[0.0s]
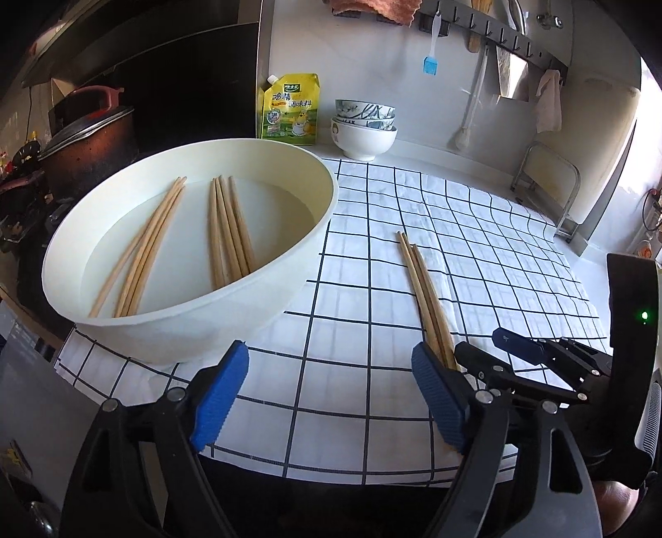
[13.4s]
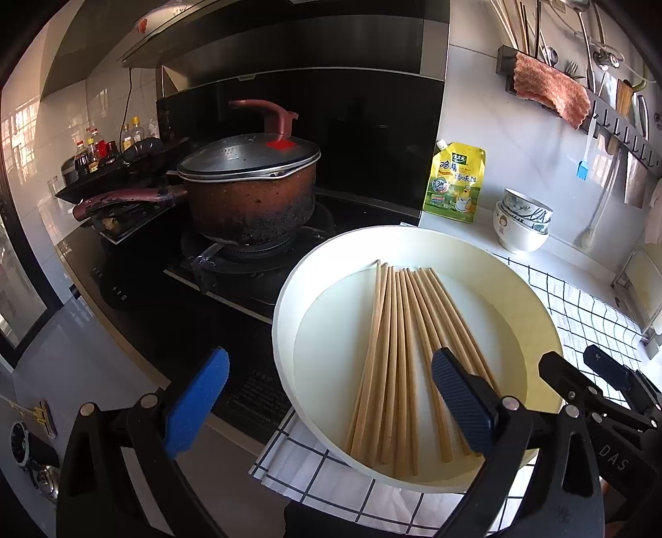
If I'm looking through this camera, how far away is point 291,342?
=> 8.9 inches
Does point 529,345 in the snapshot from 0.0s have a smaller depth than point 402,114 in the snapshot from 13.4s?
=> Yep
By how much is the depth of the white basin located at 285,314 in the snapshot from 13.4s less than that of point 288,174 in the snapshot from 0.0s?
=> 2.7 inches
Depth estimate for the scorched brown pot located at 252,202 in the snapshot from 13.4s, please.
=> 10.1 inches
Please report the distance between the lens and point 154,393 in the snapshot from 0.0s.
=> 5.4 inches
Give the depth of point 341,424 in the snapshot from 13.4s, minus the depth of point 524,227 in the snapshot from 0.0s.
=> -7.7 inches
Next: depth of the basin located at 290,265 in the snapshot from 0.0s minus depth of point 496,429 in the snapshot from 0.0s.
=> 3.4 inches
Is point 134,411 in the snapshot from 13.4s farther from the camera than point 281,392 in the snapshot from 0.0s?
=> Nope
